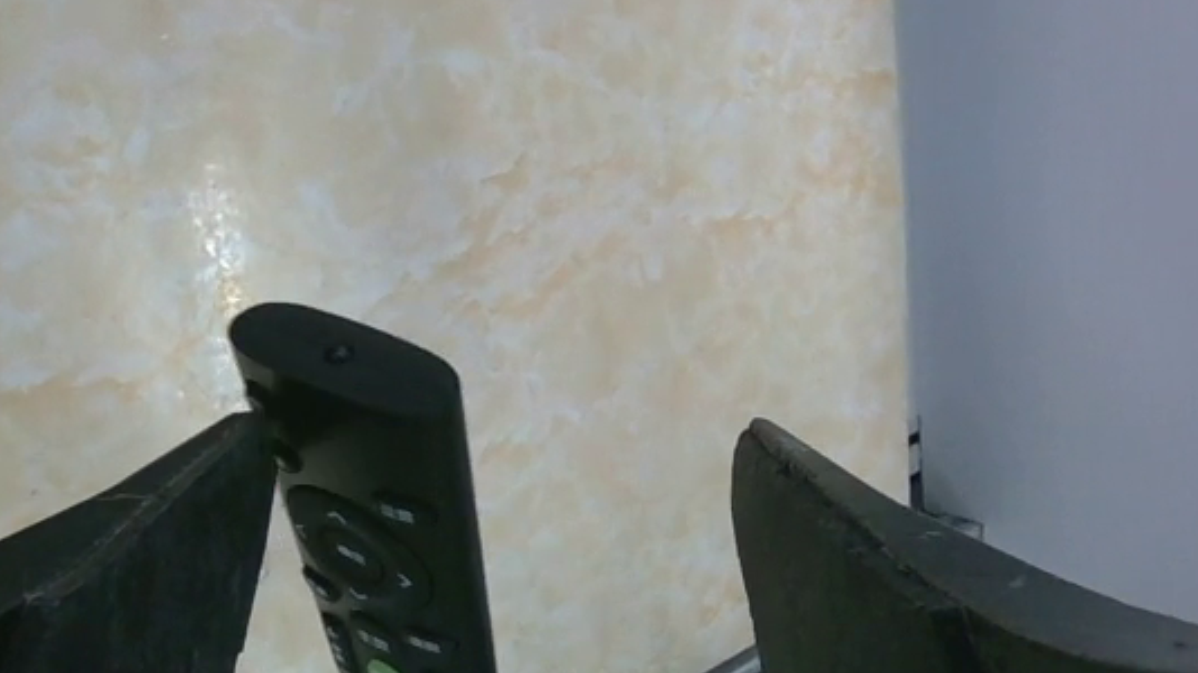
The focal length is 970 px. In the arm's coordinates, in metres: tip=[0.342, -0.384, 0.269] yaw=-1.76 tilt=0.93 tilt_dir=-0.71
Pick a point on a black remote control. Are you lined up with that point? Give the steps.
Black remote control: at (355, 395)
Where the gripper would land if lowered straight down: (114, 311)
Error right in the picture ≈ -0.023 m (as if seen from straight overhead; perspective puts the point's pixel right of the landing spot)
Error up in the picture ≈ 0.010 m (as if seen from straight overhead; perspective puts the point's pixel below the landing spot)
Picture right, in the arm's axes = (cos(yaw), sin(yaw)) = (cos(-1.76), sin(-1.76)) = (-0.188, -0.982)
Picture up, in the arm's axes = (-sin(yaw), cos(yaw)) = (0.982, -0.188)
Move = error right × picture right + error up × picture up = -0.023 × (-0.188, -0.982) + 0.010 × (0.982, -0.188) = (0.014, 0.021) m
New position = tip + move = (0.342, -0.384) + (0.014, 0.021) = (0.356, -0.363) m
Length of the move = √(0.014² + 0.021²) = 0.025 m
Lined up (within 0.02 m)? 0.025 ≥ 0.02, so no
